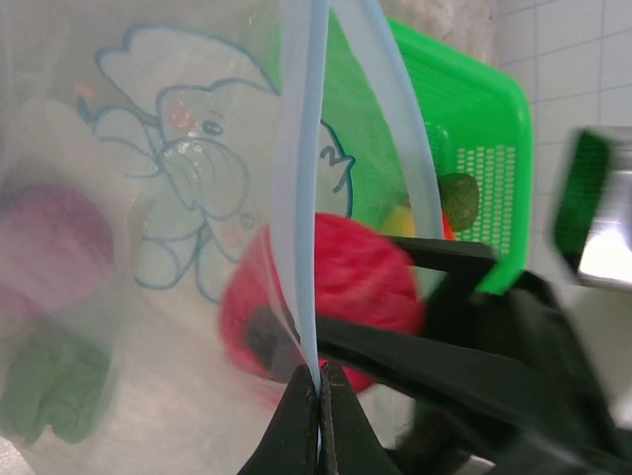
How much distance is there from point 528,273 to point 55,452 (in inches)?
12.44

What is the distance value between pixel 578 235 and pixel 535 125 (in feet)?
2.089

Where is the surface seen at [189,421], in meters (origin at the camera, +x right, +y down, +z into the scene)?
(-0.102, 0.149, 0.331)

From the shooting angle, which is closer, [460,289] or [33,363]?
[460,289]

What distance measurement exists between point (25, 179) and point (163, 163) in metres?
0.089

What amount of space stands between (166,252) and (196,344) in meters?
0.077

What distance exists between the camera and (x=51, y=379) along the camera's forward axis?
27.2 centimetres

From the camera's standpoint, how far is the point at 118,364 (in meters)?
0.298

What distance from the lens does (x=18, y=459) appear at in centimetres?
26.9

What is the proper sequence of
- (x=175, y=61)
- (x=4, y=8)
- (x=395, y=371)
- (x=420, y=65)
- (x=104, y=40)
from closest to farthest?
1. (x=395, y=371)
2. (x=4, y=8)
3. (x=104, y=40)
4. (x=175, y=61)
5. (x=420, y=65)

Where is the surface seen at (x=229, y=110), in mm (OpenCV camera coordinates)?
(-68, -99, 325)

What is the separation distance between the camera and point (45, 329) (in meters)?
0.271

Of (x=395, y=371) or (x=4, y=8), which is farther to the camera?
(x=4, y=8)

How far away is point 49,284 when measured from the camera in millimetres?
272

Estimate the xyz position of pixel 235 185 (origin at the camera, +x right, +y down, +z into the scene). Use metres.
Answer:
(-0.063, -0.040, 0.323)

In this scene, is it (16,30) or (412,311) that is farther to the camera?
(16,30)

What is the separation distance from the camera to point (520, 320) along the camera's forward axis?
13.4 cm

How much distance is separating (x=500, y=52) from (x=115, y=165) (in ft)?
2.164

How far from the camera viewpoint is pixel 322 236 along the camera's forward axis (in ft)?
0.491

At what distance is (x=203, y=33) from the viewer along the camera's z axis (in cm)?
32.6

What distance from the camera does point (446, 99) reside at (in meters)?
0.468

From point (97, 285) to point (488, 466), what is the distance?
275mm

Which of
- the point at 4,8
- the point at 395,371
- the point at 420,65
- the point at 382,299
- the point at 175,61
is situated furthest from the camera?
the point at 420,65
